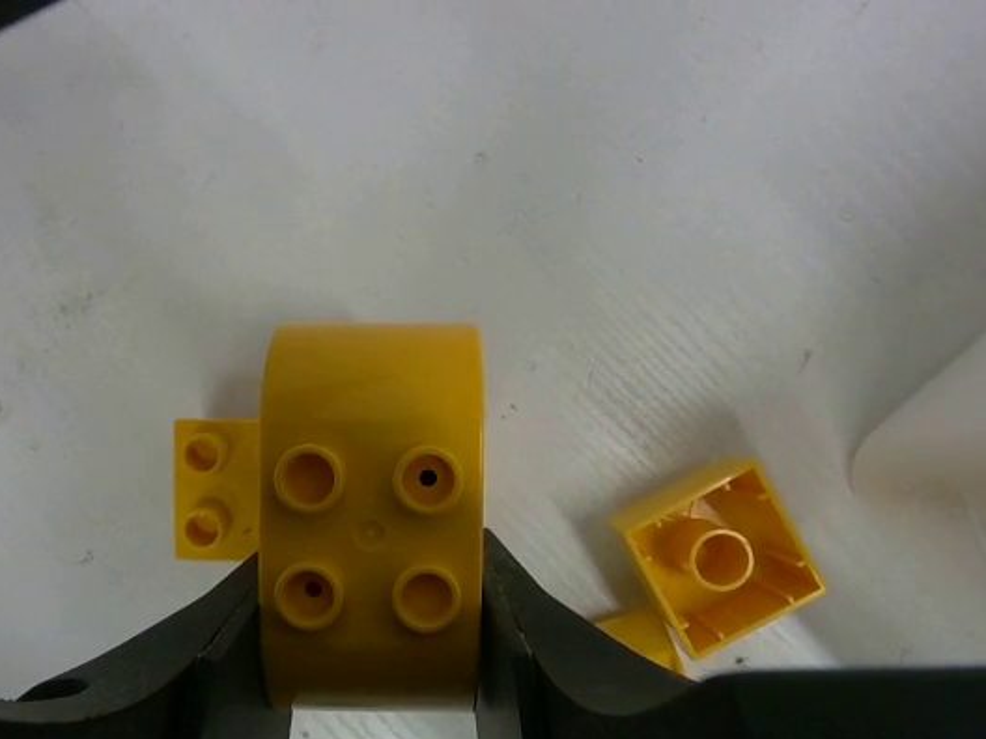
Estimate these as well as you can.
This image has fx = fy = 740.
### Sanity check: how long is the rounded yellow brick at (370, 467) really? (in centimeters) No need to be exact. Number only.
6

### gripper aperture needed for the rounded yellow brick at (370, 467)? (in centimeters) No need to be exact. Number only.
3

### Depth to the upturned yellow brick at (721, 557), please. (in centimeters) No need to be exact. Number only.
15

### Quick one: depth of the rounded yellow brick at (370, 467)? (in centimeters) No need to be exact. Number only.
11

